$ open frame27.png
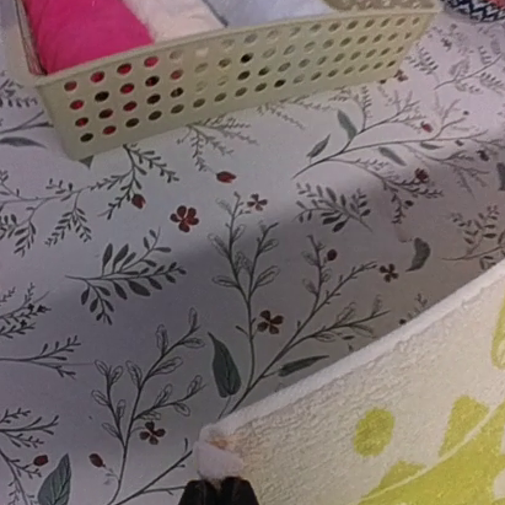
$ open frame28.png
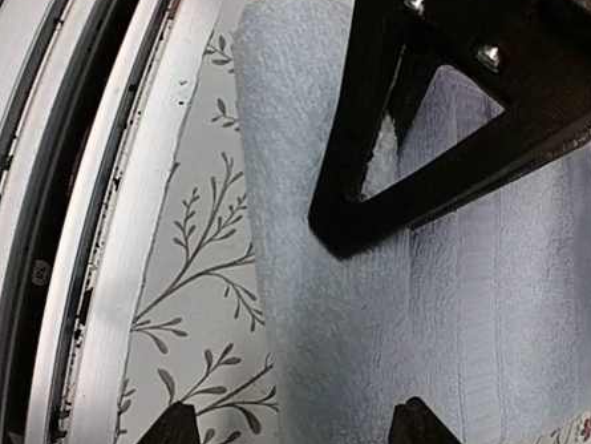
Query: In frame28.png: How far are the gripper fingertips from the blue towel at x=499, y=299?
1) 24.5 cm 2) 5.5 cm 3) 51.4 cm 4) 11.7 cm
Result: 4
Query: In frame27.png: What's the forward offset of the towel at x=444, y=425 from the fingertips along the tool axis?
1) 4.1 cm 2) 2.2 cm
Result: 1
